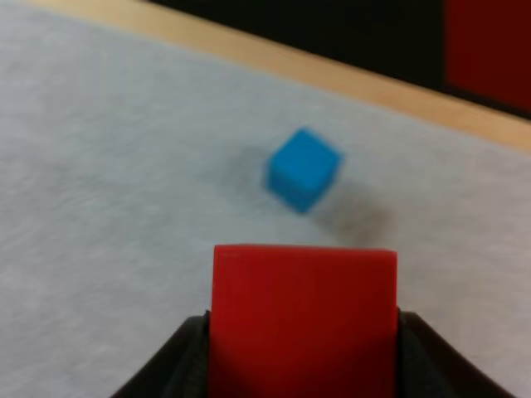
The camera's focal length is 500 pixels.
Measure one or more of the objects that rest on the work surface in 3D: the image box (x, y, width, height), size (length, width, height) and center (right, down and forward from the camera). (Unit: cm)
blue cube: [267, 129, 75, 84]; [4.3, 4.2, 4.1]; [2.8, -1.7, 37.3] cm

